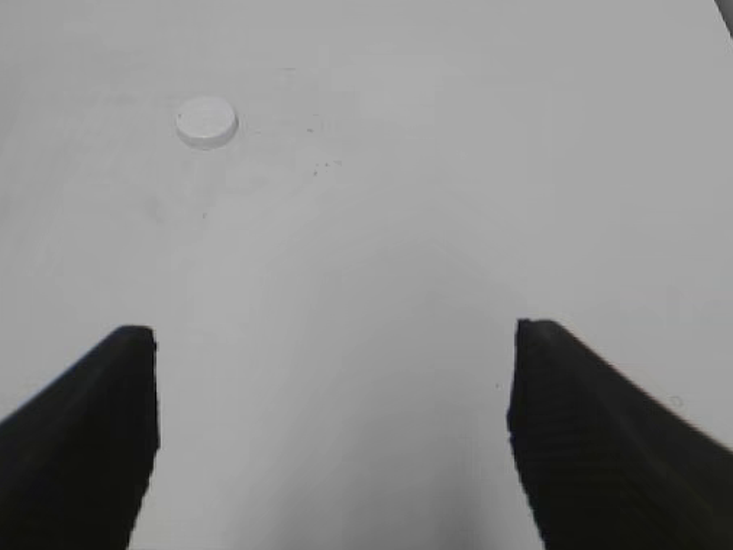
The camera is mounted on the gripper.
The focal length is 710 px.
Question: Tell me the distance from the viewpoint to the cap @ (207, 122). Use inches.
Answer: ~18.3 in

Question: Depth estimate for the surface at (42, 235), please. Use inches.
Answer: ~16.2 in

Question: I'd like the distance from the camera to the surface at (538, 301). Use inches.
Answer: ~16.0 in

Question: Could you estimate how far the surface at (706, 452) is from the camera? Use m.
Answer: ~0.083 m

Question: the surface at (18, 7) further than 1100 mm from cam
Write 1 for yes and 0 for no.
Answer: 0

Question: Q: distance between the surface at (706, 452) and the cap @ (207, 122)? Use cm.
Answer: ~42.5 cm

